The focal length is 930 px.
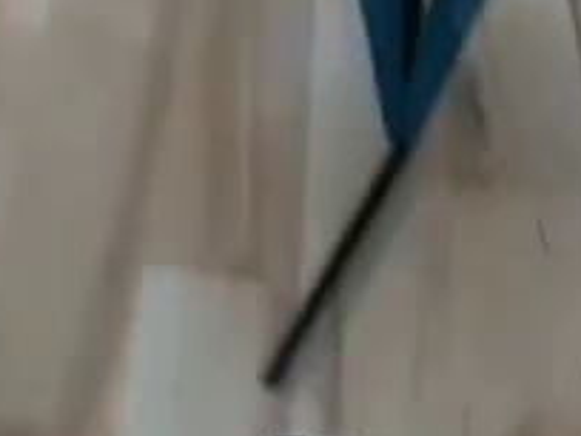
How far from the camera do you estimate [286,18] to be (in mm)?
323

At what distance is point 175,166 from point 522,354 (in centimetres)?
11.4

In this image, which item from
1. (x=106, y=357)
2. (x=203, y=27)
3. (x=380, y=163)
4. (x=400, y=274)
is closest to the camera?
(x=106, y=357)

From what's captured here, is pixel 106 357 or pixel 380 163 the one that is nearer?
pixel 106 357

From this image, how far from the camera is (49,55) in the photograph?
301mm

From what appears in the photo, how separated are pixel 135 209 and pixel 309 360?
0.07 m

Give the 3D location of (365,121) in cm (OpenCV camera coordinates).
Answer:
(2.3, -3.0, 30.0)

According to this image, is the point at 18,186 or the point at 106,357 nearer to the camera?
the point at 106,357

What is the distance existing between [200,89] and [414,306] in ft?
0.32

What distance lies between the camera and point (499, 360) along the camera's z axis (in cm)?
25.4

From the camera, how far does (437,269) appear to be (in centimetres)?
26.9

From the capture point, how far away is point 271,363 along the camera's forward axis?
245mm

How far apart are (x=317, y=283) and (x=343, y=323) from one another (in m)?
0.01

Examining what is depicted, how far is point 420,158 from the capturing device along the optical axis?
29.3 centimetres

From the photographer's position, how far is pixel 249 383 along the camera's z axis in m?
0.24

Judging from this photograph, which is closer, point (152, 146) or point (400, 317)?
point (400, 317)

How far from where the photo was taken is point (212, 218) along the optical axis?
27.0 cm

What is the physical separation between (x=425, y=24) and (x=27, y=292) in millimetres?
130

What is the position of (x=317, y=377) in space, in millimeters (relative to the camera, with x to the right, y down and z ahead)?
(7, 43, 243)

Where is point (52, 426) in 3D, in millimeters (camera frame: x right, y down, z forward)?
(-60, 52, 226)

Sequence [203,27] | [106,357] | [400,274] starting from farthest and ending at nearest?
[203,27], [400,274], [106,357]

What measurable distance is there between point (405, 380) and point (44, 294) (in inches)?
3.96

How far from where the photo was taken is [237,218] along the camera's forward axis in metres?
0.27
